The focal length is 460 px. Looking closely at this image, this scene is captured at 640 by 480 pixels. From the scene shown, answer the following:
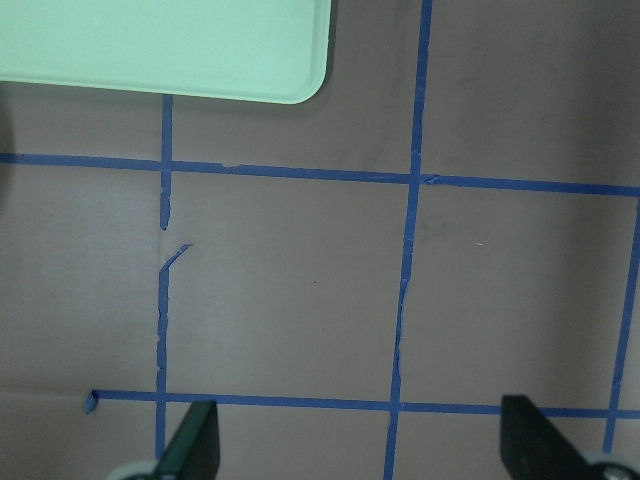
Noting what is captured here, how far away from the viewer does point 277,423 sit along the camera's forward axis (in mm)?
492

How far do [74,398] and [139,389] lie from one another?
68mm

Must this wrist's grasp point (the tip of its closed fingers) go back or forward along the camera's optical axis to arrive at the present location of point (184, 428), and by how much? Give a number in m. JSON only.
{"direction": "back", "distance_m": 0.035}

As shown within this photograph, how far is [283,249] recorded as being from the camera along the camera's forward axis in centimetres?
46.8

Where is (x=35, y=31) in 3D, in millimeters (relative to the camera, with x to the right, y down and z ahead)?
(-267, -196, 431)

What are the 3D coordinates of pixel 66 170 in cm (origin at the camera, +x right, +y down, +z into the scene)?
(-24.8, -6.9, 45.1)

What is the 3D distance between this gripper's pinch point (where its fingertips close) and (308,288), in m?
0.32

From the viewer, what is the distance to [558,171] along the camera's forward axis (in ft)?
1.53

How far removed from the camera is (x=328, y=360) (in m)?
0.48

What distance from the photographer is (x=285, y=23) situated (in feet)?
1.43

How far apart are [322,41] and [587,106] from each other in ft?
0.88

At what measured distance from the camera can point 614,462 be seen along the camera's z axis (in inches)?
20.14

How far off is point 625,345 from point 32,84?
65.5 centimetres

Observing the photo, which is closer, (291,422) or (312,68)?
(312,68)

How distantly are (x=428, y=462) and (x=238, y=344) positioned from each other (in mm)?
244

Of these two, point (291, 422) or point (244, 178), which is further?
point (291, 422)

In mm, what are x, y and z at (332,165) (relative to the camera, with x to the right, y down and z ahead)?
(11, -75, 458)

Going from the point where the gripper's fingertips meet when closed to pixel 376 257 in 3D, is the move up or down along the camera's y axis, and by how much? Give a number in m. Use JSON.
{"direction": "up", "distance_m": 0.042}

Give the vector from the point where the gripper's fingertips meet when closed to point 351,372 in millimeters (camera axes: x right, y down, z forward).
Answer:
(20, 80, 327)

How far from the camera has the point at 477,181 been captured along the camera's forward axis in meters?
0.47

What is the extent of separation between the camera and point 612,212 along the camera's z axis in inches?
18.64

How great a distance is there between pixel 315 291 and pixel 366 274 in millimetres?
55

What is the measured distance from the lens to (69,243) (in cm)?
46.0

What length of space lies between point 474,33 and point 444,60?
0.125 ft
